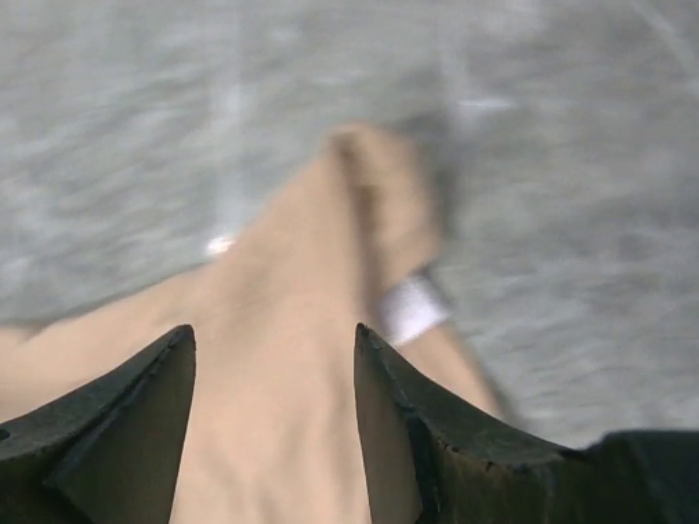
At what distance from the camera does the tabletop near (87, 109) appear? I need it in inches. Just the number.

12.8

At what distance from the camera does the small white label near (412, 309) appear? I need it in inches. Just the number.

9.9

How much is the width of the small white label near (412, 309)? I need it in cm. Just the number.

3.2

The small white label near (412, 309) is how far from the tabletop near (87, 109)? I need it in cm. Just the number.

22.5

